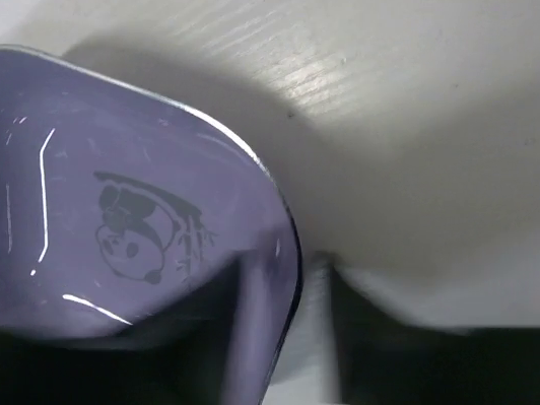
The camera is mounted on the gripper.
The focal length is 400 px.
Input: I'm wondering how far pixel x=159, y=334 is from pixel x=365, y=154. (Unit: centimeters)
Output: approximately 9.0 centimeters
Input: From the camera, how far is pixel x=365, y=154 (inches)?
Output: approximately 5.3 inches
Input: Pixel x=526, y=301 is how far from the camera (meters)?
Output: approximately 0.132 meters
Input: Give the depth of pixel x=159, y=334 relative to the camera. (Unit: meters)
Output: approximately 0.074 meters
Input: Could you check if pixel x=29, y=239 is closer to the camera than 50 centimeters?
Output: yep
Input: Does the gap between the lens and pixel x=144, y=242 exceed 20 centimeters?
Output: nope
